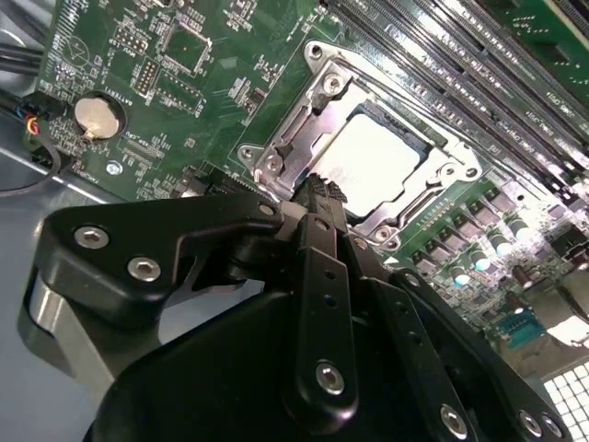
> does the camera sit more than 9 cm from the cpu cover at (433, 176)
yes
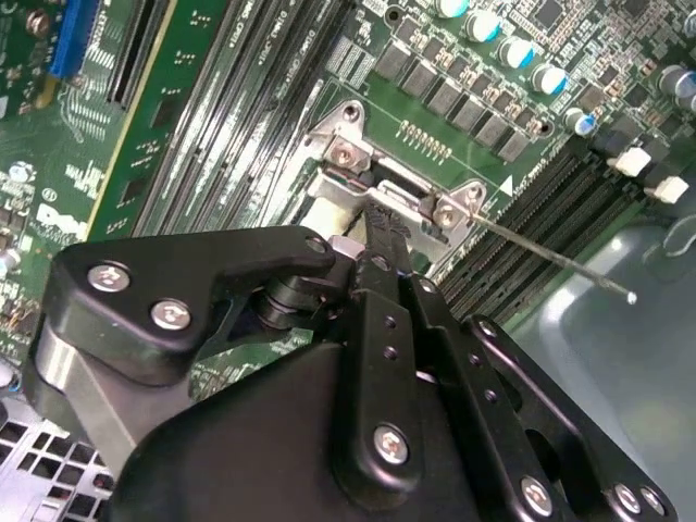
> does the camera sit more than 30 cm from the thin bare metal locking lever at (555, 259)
no
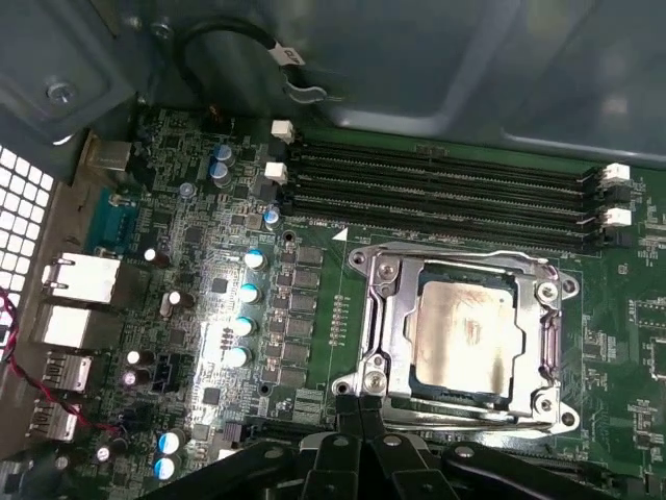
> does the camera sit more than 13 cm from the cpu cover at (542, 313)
yes
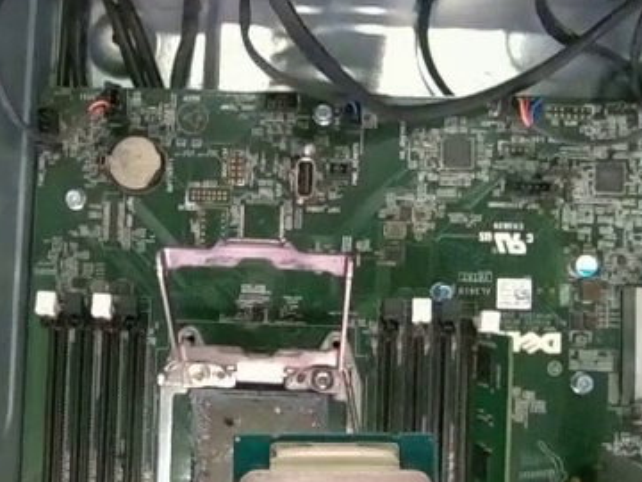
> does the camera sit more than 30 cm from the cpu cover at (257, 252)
no
